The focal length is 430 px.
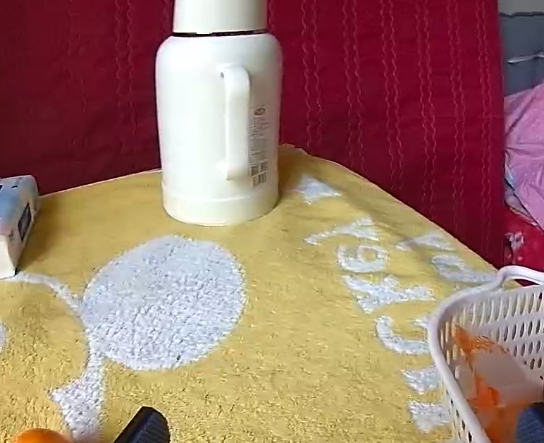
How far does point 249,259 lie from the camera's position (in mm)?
364

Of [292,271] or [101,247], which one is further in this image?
[101,247]

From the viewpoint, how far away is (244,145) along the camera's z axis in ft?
1.193

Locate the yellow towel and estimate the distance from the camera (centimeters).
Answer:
(290, 384), 25.1 centimeters

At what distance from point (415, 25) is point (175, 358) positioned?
3.293 ft

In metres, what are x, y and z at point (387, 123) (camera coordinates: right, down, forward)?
(0.271, -0.240, 1.002)

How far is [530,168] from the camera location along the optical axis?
114.8 centimetres

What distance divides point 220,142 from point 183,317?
0.160m

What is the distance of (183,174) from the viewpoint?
41.2 cm

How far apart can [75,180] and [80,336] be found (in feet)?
2.124

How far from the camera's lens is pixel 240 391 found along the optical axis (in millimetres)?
247

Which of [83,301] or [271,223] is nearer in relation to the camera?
[83,301]

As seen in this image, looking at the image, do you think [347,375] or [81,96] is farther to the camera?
[81,96]

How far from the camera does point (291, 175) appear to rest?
51.4cm

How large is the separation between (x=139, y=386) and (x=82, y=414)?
0.042m

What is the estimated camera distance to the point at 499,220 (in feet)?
3.764

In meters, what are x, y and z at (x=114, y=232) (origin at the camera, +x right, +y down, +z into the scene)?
(-0.157, 0.007, 0.413)

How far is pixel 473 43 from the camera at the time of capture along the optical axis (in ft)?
3.365
